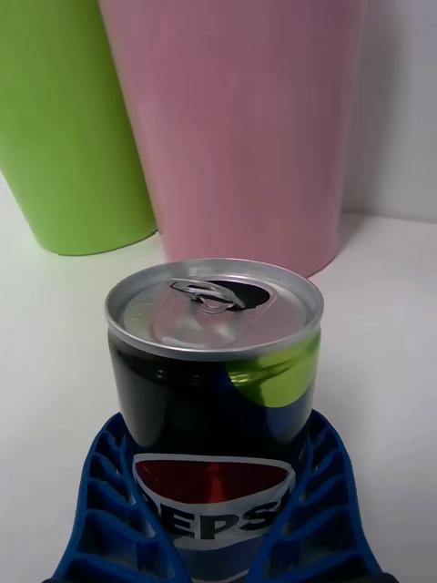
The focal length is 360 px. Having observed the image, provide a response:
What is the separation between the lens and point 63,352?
0.23 m

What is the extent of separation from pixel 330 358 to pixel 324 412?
3.6 centimetres

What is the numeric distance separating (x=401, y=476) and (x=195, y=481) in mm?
103

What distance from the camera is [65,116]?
0.835 feet

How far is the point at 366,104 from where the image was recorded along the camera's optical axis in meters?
0.28

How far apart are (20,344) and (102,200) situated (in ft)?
0.43

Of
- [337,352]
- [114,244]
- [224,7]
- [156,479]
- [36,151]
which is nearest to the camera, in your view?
[156,479]

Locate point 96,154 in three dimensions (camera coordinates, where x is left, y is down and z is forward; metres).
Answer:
(0.091, -0.108, 0.275)

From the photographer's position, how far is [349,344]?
0.682 ft

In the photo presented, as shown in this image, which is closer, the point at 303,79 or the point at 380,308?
the point at 303,79

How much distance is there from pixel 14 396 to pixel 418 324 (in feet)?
0.80

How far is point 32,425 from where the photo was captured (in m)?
0.19

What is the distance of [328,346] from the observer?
0.21m

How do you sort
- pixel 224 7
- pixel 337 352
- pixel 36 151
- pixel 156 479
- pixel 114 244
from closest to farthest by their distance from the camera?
pixel 156 479 → pixel 224 7 → pixel 337 352 → pixel 36 151 → pixel 114 244

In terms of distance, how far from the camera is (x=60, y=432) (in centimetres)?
18.5

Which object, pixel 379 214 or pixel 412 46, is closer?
pixel 412 46

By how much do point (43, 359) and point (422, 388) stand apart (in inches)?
8.70

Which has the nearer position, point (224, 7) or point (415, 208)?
point (224, 7)

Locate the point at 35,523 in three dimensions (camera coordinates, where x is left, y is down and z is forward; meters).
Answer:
(0.077, 0.098, 0.151)

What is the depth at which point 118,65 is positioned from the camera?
0.20 meters

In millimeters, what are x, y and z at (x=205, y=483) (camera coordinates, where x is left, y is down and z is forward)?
(2, 49, 92)

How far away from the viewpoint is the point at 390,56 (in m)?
0.25

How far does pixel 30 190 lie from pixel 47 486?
0.23 metres
